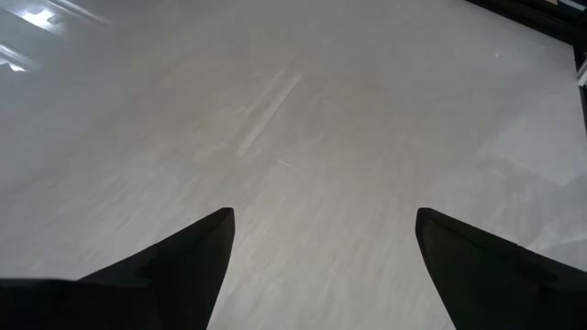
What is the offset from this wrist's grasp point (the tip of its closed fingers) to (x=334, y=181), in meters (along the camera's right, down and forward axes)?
(0.020, -0.008, 0.125)

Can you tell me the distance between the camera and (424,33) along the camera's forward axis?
1.264ft

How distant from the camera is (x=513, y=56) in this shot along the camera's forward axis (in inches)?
15.72

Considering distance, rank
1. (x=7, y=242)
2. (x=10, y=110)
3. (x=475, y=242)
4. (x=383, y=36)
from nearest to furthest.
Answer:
1. (x=475, y=242)
2. (x=7, y=242)
3. (x=10, y=110)
4. (x=383, y=36)

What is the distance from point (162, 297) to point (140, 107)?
21.4 cm

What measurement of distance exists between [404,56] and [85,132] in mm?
328

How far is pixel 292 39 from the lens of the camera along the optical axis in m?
0.322

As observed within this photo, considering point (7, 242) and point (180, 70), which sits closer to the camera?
point (7, 242)

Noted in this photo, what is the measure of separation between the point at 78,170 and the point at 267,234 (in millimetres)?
135

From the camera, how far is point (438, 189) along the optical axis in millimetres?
251

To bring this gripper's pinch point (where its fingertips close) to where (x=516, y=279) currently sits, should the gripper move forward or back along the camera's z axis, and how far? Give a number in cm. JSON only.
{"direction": "back", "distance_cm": 4.6}

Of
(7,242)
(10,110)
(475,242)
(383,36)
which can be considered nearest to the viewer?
(475,242)

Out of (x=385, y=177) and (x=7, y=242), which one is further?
(x=385, y=177)

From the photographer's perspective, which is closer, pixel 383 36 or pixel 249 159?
pixel 249 159

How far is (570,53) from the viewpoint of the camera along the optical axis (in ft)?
1.424

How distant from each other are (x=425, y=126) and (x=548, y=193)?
0.127 m

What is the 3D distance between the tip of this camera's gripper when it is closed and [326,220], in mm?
108

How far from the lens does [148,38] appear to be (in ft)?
0.919

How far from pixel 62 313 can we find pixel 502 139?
361 millimetres

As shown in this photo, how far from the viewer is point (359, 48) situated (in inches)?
13.36

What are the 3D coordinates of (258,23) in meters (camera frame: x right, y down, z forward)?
(-0.042, -0.160, 0.326)

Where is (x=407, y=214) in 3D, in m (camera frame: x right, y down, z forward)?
(0.087, 0.037, 0.232)

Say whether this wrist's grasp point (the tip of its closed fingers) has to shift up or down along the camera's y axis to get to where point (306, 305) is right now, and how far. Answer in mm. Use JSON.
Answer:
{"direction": "down", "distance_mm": 66}

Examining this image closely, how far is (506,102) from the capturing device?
0.339 meters

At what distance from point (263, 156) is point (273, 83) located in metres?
0.084

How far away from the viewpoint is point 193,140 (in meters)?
0.229

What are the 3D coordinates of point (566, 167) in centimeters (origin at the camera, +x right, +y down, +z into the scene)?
(27.5, -0.1, 29.8)
